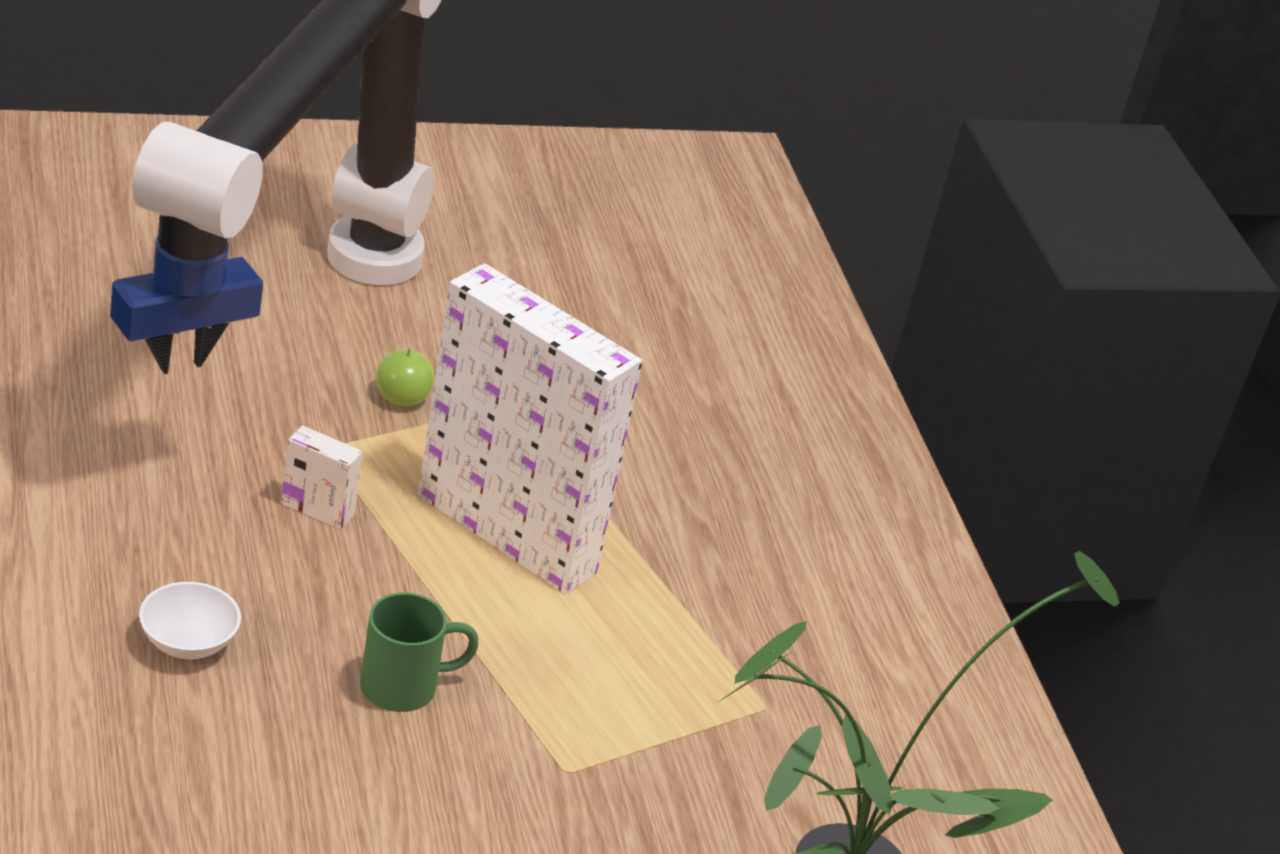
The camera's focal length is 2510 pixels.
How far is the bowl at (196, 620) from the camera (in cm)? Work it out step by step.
Actual size ≈ 9.4 cm
Endpoints: (140, 620), (240, 620)
Size in pixels = 240 - 140 = 100 px
Distance from the camera = focal length * actual size / size in pixels = 2510 * 9.4 / 100 = 235.9 cm
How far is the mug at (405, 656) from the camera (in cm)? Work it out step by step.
Actual size ≈ 11.0 cm
Endpoints: (374, 703), (439, 606)
Size in pixels = sqrt((439 - 374)^2 + (703 - 606)^2) = 117 px
Distance from the camera = focal length * actual size / size in pixels = 2510 * 11.0 / 117 = 236.0 cm
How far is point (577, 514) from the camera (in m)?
2.50
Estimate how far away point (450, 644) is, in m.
2.47
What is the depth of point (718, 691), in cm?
248.3
